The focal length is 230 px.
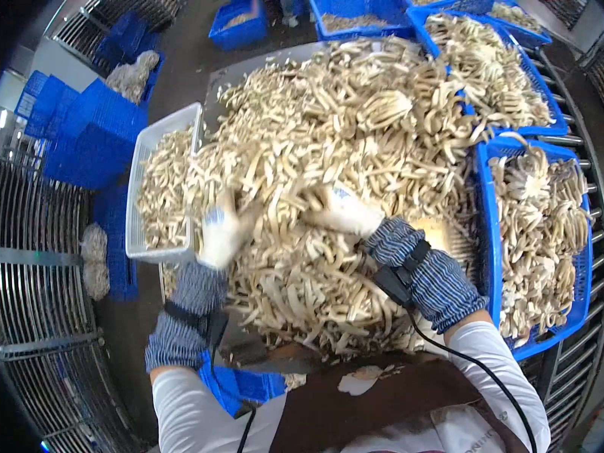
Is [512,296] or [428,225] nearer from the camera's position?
[512,296]

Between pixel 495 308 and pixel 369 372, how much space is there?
31.1cm

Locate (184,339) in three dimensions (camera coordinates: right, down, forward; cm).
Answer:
(-19.9, 18.6, 31.4)

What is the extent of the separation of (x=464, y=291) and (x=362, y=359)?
1.299 ft

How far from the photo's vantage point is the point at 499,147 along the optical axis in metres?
0.392

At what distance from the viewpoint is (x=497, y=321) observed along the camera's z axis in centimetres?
34.3

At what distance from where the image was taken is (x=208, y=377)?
2.991ft

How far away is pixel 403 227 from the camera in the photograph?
1.158 ft

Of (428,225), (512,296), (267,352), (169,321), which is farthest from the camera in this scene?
(267,352)

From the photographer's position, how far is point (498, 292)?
1.155 feet

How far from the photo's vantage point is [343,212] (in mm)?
389

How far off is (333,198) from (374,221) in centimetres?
8.1

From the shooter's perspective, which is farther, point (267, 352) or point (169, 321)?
point (267, 352)

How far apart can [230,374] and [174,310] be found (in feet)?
3.268

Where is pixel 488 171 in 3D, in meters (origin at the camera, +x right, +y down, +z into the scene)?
(0.424, -0.129, 0.392)

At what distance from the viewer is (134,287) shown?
69.24 inches

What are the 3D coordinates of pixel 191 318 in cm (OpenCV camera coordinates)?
(-18.8, 15.2, 33.5)

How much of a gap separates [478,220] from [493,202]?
0.156 metres

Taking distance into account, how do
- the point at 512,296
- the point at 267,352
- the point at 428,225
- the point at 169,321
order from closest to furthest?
the point at 169,321 → the point at 512,296 → the point at 428,225 → the point at 267,352

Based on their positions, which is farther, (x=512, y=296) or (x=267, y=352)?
(x=267, y=352)

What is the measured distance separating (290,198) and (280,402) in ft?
1.294

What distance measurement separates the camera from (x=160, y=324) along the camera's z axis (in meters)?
0.314

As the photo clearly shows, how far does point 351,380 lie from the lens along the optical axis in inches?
12.97
